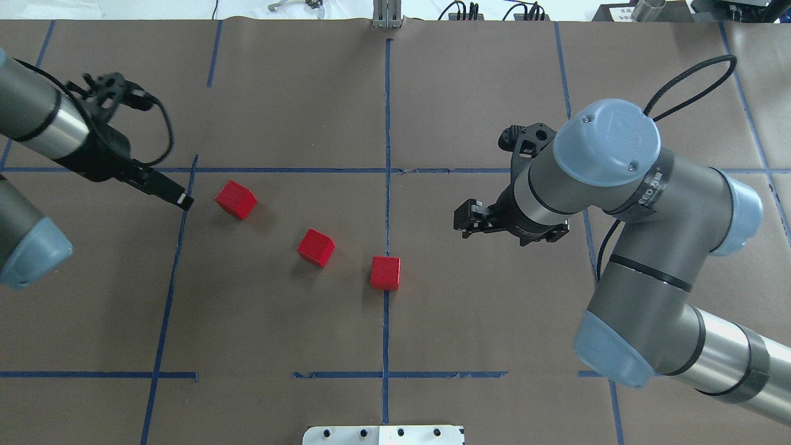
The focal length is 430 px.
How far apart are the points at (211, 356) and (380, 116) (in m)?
0.580
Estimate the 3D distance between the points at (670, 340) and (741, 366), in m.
0.072
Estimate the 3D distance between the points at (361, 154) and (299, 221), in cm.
19.3
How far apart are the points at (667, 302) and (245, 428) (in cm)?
65.8
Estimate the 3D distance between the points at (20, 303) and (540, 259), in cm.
96.9
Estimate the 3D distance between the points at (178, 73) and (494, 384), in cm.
93.6
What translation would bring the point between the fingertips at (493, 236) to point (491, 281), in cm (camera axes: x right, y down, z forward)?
2.9, 9.0, 14.8
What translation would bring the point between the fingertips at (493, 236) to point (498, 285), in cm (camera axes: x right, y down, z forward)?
4.2, 9.8, 14.5
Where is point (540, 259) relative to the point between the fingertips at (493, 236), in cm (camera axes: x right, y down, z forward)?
12.6, 4.9, 16.1
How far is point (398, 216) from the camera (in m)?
0.862
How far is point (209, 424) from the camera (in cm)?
72.6
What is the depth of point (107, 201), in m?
0.863
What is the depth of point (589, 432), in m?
0.727
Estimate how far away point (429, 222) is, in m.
0.862
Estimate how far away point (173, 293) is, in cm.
80.1
